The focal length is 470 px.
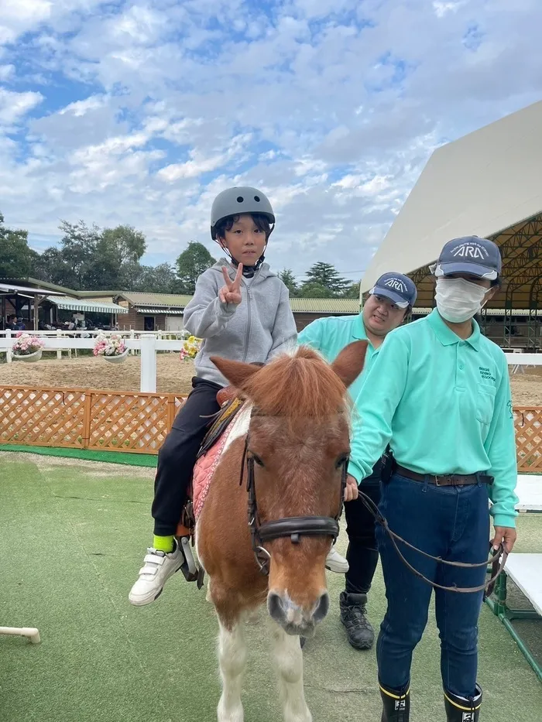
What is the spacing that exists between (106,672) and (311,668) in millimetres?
1243

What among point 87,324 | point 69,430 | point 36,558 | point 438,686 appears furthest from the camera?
point 87,324

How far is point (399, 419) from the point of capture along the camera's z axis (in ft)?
6.77

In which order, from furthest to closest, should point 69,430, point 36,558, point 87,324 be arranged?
point 87,324
point 69,430
point 36,558

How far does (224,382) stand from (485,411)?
147 centimetres

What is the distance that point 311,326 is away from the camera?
11.5 feet

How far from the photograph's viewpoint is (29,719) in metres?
2.43

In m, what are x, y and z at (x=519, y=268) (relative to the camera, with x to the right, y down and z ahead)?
(14.14, -5.23, 26.53)

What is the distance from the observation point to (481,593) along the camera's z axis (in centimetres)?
202

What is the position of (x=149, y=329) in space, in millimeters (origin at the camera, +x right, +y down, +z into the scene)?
(-13420, -3493, 51406)

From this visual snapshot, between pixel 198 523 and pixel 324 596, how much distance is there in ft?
3.54

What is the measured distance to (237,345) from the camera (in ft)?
9.13

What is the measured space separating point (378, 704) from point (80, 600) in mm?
2250

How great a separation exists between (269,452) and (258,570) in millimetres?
779

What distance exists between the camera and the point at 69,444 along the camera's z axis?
745 cm

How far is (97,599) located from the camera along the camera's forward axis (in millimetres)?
3582

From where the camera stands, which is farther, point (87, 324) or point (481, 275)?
point (87, 324)

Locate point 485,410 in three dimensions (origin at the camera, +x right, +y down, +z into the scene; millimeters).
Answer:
(921, 213, 2010)

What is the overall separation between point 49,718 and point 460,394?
2.65m

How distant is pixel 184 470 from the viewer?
108 inches

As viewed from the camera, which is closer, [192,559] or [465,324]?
[465,324]

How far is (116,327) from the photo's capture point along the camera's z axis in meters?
42.5

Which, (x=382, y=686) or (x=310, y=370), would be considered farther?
(x=382, y=686)
